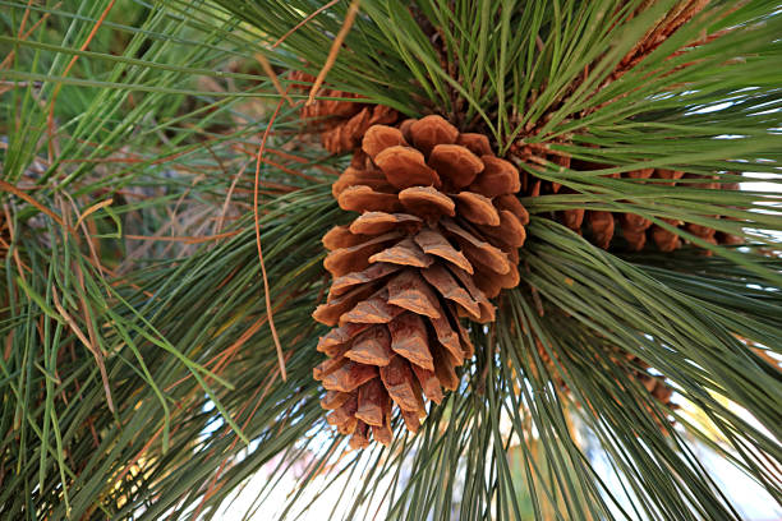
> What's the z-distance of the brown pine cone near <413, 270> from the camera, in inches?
Maybe 13.0 inches.
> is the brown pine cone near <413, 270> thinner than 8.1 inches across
yes
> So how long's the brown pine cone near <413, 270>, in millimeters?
I'd guess 140 millimeters.
